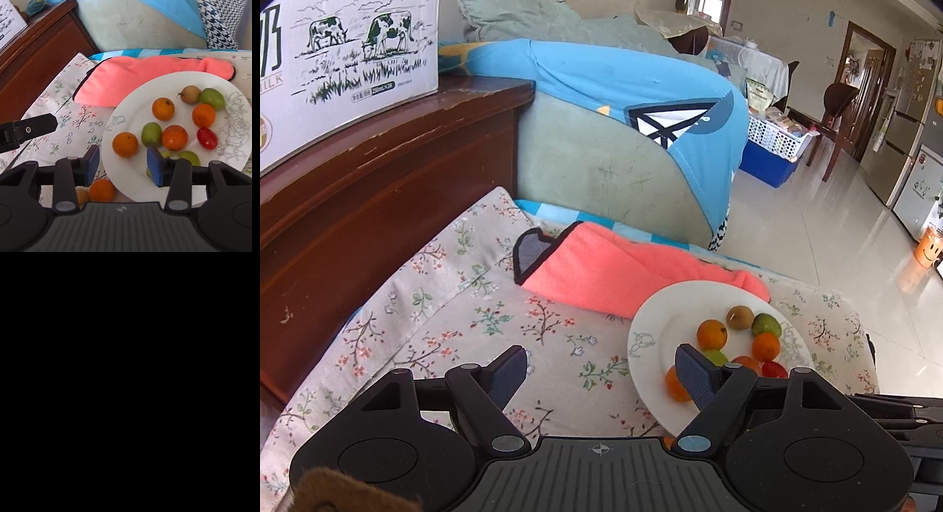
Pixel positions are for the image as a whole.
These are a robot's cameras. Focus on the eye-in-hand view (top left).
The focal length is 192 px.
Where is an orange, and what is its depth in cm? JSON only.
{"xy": [125, 144], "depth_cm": 23.1}
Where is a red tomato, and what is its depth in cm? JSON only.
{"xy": [207, 138], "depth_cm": 19.6}
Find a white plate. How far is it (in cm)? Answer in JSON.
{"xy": [132, 112], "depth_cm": 29.1}
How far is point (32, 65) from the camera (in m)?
0.418
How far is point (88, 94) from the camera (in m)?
0.361
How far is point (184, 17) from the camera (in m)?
0.320
